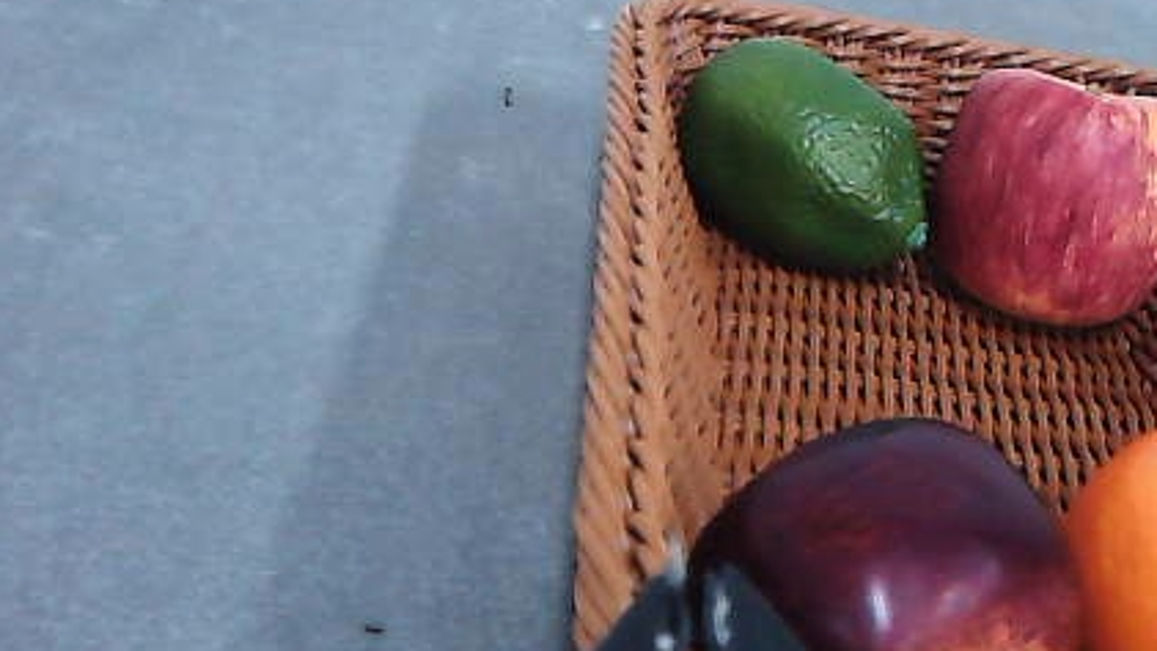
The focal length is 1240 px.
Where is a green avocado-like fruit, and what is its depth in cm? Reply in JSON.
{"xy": [803, 166], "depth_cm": 34.7}
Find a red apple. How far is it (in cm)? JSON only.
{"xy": [1062, 207], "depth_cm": 33.5}
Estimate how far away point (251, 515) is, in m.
0.27
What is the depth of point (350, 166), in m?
0.40
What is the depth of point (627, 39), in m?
0.36
